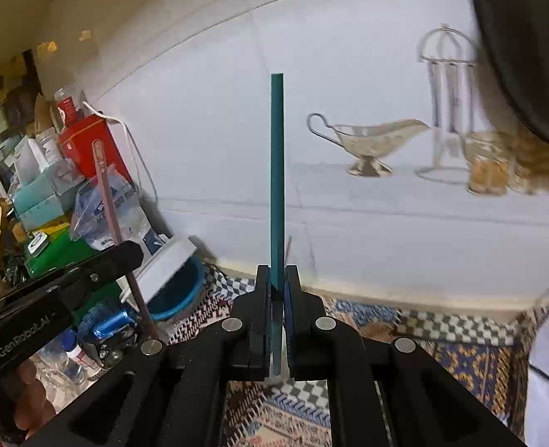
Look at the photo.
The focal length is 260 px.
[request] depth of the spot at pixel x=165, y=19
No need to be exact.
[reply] 25 centimetres
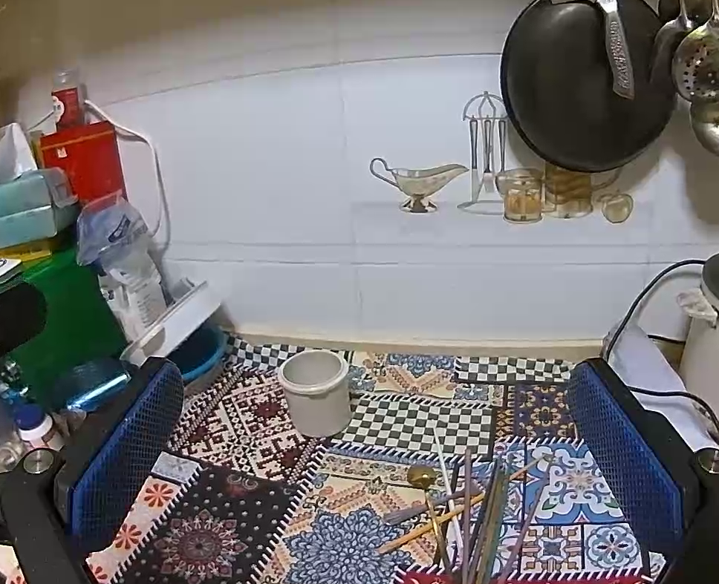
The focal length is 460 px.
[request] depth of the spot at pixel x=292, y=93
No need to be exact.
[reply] 60 centimetres
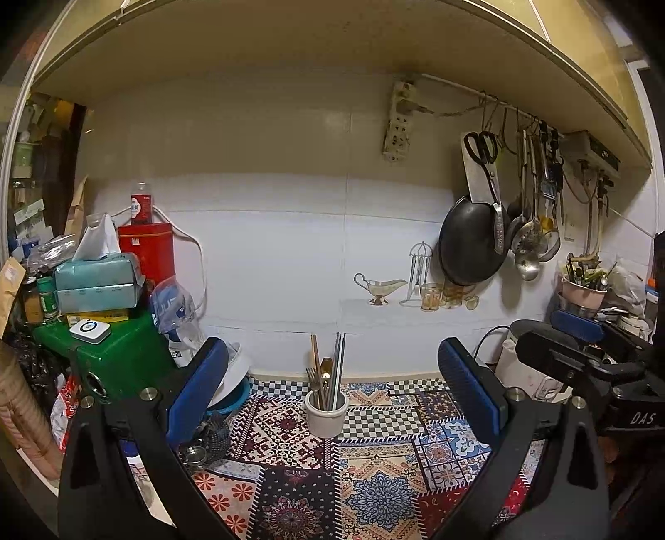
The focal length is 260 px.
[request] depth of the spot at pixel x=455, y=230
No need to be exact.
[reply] 52 centimetres
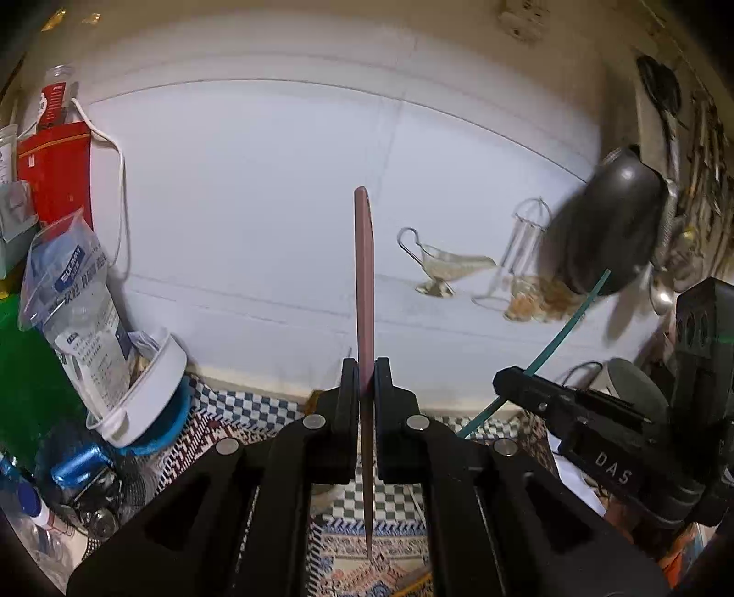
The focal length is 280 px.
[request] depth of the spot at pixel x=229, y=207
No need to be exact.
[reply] 28 centimetres
